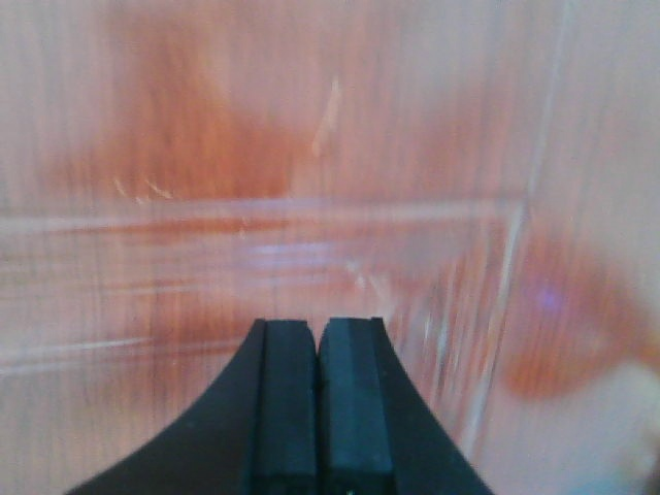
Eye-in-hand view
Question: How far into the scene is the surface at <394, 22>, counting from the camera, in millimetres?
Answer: Around 161 mm

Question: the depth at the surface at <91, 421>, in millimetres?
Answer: Around 192 mm

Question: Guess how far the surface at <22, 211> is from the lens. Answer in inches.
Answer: Around 5.9 in

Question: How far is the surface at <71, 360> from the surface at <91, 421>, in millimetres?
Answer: Around 33 mm

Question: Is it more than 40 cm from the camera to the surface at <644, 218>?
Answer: No

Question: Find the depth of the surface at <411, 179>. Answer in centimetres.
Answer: Around 17.9 cm

